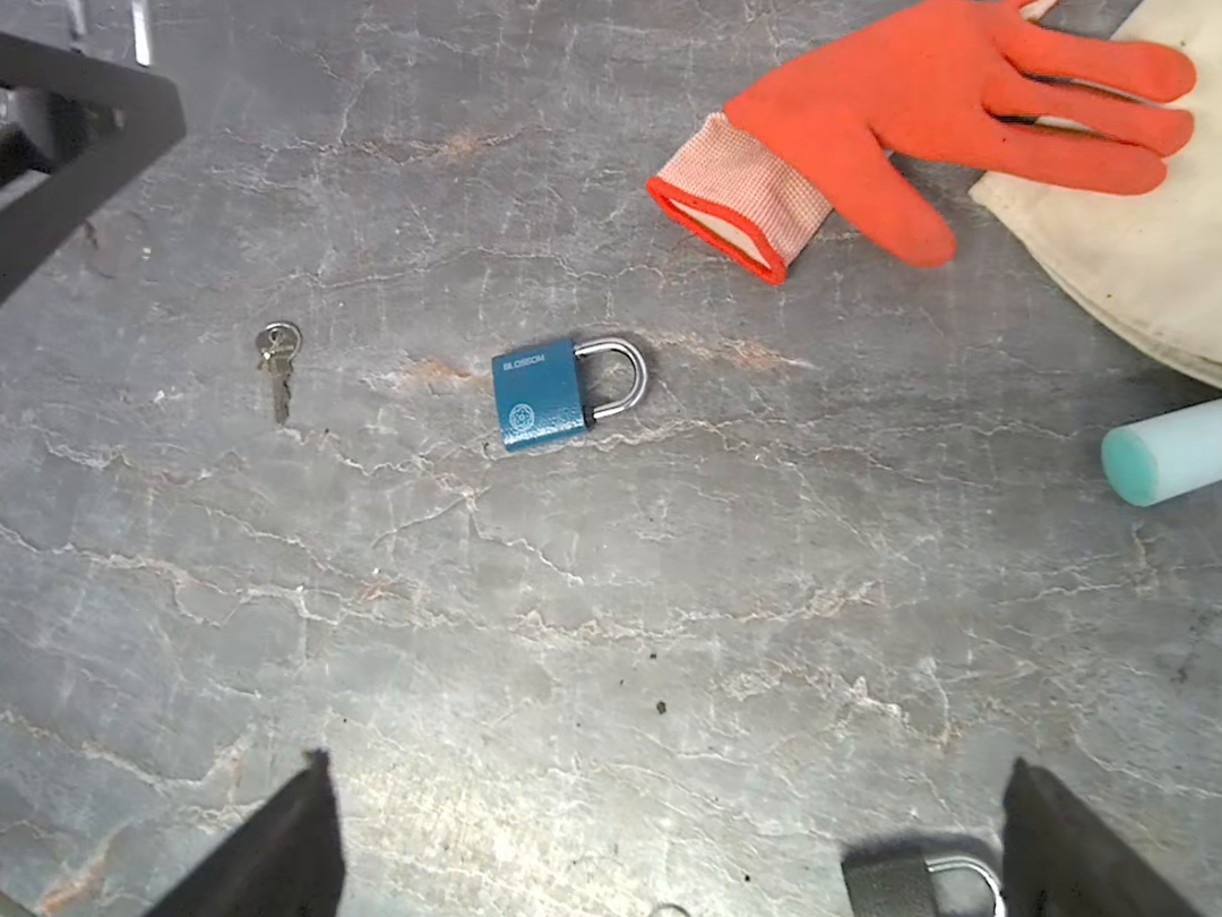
Which way should the small silver key at 276,342 slide to reach the farther side edge of the photo, left or right?
right
If the image were spun half a turn in its own plane, would the blue padlock lie to the left or right of the small silver key at 276,342?
left
